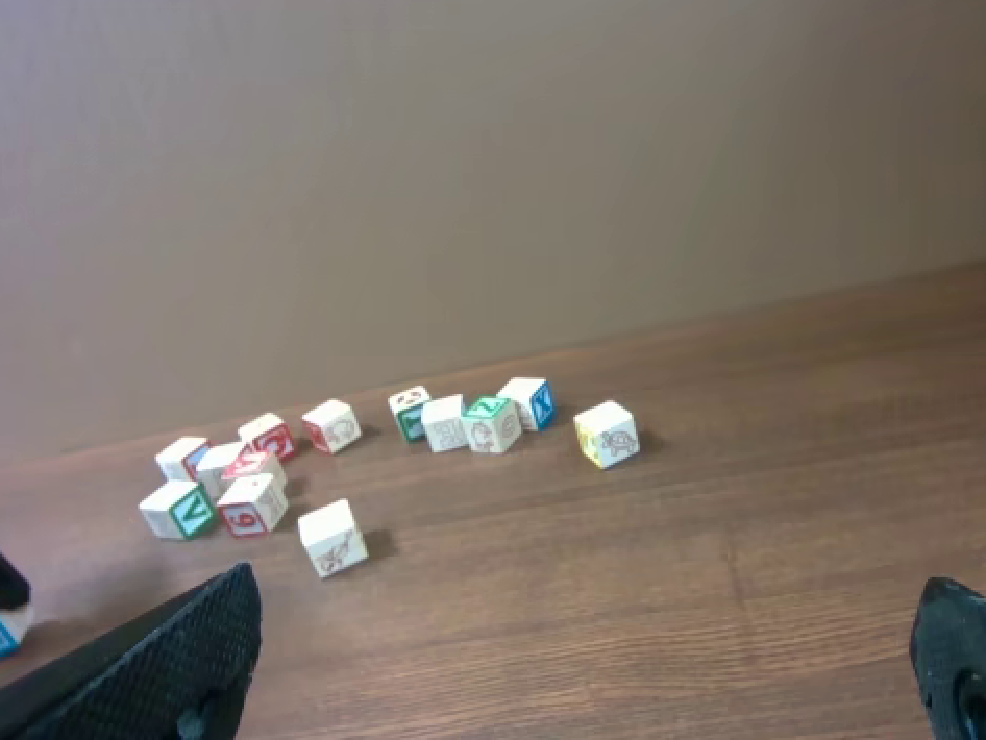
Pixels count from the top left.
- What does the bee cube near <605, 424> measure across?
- 4 cm
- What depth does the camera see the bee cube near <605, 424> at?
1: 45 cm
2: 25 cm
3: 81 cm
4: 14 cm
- 1
